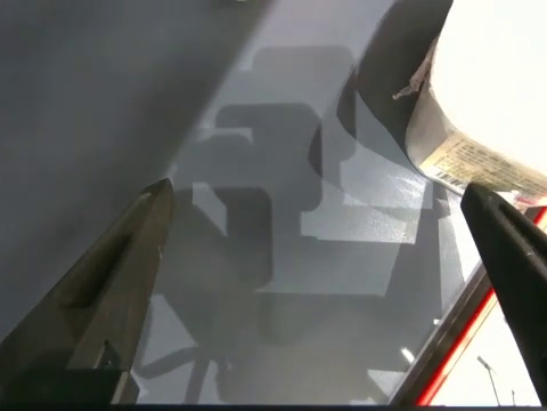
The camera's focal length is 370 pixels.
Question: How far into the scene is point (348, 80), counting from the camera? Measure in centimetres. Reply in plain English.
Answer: Point (348, 80) lies at roughly 15.9 centimetres from the camera.

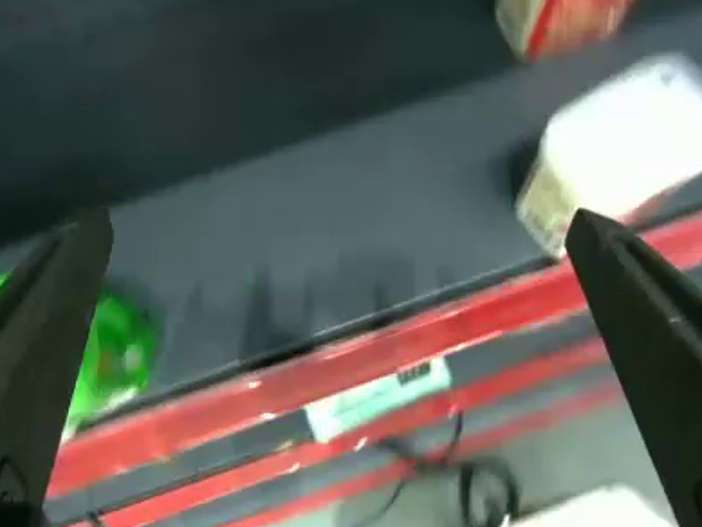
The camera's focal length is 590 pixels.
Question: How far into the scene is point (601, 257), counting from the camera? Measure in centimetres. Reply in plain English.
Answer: Point (601, 257) lies at roughly 11.9 centimetres from the camera.

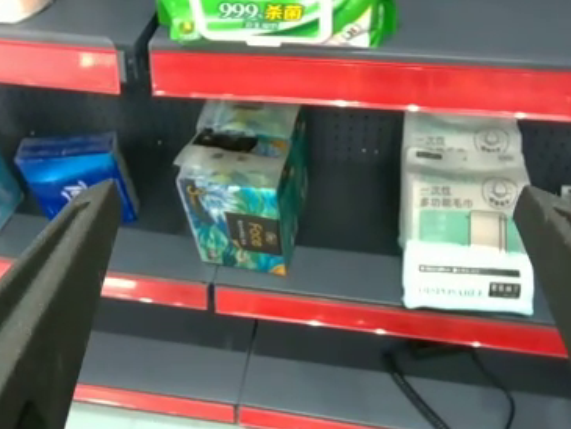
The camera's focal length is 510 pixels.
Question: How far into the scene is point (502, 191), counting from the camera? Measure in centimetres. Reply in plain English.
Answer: Point (502, 191) lies at roughly 70.8 centimetres from the camera.

